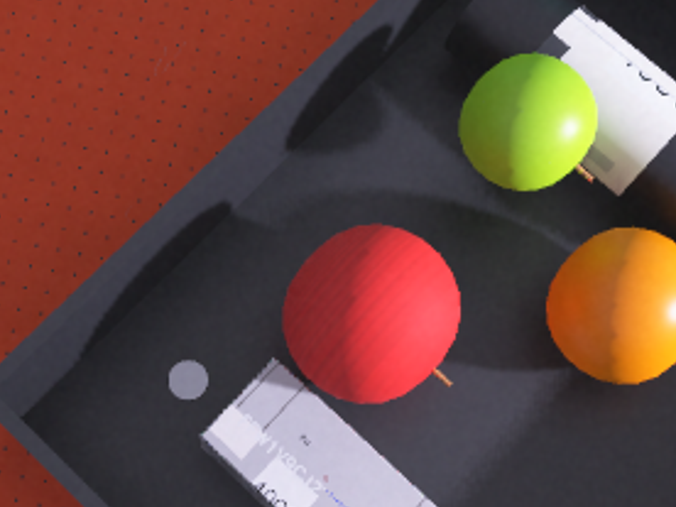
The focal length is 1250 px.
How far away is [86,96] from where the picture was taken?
636 millimetres

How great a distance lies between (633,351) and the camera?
21.85 inches

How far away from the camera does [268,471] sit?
551 mm

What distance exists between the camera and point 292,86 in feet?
1.856

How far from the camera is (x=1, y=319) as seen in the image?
0.601 metres

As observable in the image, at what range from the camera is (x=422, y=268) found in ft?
1.780

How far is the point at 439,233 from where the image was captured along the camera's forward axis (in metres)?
0.627
